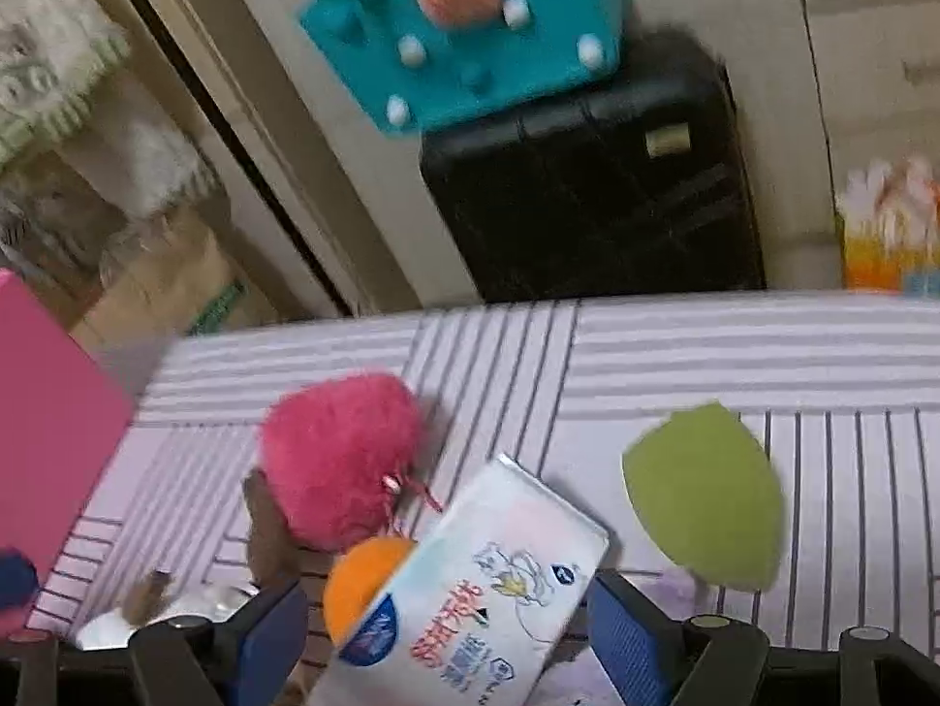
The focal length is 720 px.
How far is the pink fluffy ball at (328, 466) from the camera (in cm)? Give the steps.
Actual span: about 5.3 cm
Endpoints: (270, 490), (419, 430)
Apparent span = sqrt((419 - 270)^2 + (490 - 430)^2) = 161 px
Distance from the camera = focal length * actual span / apparent span = 720 * 5.3 / 161 = 23.7 cm
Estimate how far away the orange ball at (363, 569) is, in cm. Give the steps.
Actual span: about 2.8 cm
Endpoints: (325, 621), (388, 536)
Apparent span = sqrt((388 - 325)^2 + (621 - 536)^2) = 106 px
Distance from the camera = focal length * actual span / apparent span = 720 * 2.8 / 106 = 19.0 cm
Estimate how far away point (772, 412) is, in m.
0.205
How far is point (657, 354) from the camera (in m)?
0.239
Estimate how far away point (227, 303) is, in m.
1.161
